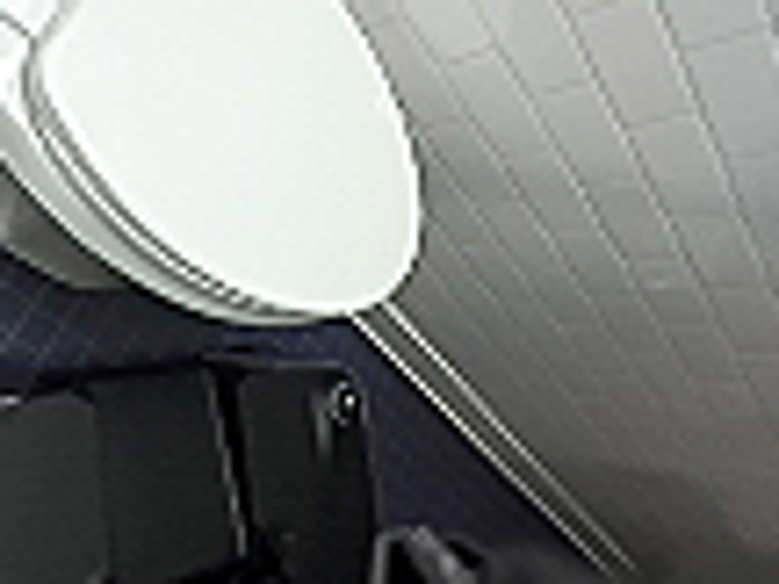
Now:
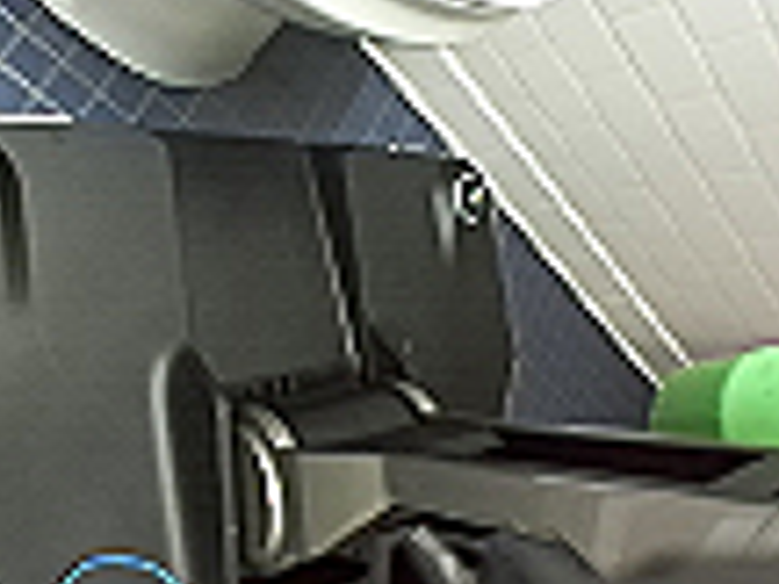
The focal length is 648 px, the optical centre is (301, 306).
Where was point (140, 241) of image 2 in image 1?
[71, 494]
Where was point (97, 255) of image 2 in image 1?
[37, 513]
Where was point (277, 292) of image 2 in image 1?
[182, 506]
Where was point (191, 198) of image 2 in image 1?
[112, 436]
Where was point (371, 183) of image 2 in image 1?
[261, 407]
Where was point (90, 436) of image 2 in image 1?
out of view
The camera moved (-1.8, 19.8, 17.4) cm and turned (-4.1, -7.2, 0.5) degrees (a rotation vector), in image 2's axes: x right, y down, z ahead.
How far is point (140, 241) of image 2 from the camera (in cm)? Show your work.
Match in image 1: (71, 494)
Lens distortion: small
With the camera's turn undone = (71, 494) rotated by (4.1, 7.2, -0.5) degrees = (164, 441)
Parallax in y = 441 − 241 = 200 px
Pixels from centre = 441 − 306 = 135 px
Depth = (focal length × move down − pixels from centre × move ahead) / parallax = (648 × 19.8 − 135 × 17.4) / 200 = (12830.4 − 2349) / 200 = 10481.4 / 200 = 52.4 cm
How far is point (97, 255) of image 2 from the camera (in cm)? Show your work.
Match in image 1: (37, 513)
Lens distortion: small
With the camera's turn undone = (37, 513) rotated by (4.1, 7.2, -0.5) degrees = (133, 457)
Parallax in y = 457 − 255 = 202 px
Pixels from centre = 457 − 306 = 151 px
Depth = (focal length × move down − pixels from centre × move ahead) / parallax = (648 × 19.8 − 151 × 17.4) / 202 = (12830.4 − 2627.4) / 202 = 10203 / 202 = 50.5 cm
